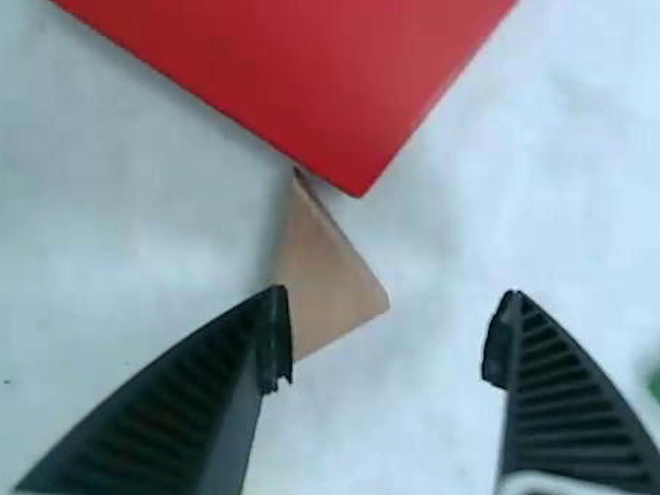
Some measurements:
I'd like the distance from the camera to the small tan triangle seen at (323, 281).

13.6 centimetres

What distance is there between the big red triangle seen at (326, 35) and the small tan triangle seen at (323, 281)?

4.9 centimetres

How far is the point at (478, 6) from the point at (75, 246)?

9.4 centimetres

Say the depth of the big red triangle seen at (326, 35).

11.5 centimetres

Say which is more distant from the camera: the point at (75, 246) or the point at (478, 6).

the point at (75, 246)

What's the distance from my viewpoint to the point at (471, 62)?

12.3 centimetres

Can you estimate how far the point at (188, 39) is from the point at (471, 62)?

5.2 centimetres

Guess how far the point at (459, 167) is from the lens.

13.2 centimetres

